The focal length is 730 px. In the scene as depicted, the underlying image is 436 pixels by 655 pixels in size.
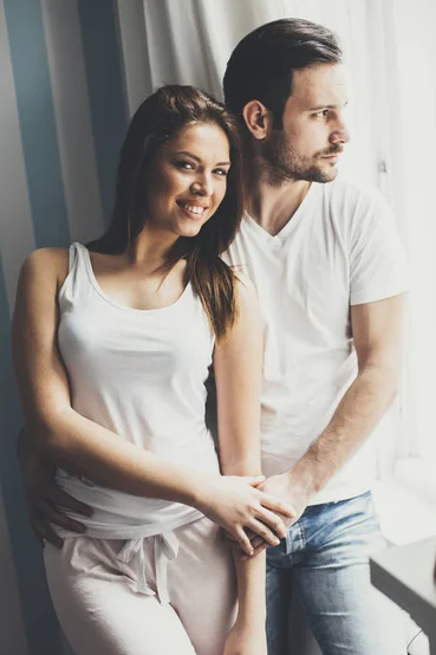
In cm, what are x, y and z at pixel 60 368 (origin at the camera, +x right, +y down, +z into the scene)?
(-27, 7, 126)

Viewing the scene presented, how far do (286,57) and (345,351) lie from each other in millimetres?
567

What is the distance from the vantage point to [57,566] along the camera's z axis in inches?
49.0

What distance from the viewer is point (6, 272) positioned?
1.77 m

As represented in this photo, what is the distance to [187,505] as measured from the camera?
4.04 feet

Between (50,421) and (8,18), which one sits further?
(8,18)

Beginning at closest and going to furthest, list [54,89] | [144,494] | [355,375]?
[144,494]
[355,375]
[54,89]

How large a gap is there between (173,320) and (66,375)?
21cm

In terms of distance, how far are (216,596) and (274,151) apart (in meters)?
0.83

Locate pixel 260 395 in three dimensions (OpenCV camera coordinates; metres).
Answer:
(0.08, 0.13, 1.35)

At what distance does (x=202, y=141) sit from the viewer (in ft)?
4.20

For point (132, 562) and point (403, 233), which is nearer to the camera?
point (132, 562)

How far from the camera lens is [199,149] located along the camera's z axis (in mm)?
1275

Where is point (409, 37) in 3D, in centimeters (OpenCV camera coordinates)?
(40, -60, 151)

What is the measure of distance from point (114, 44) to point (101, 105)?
15cm

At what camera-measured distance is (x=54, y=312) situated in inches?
50.1

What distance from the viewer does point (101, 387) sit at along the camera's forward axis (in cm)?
124

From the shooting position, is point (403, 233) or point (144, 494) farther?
point (403, 233)

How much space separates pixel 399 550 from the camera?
66 centimetres

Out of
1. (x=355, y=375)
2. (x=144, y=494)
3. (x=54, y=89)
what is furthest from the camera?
(x=54, y=89)

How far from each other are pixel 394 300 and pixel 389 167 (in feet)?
1.14

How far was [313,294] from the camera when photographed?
140 cm

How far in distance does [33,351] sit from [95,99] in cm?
79
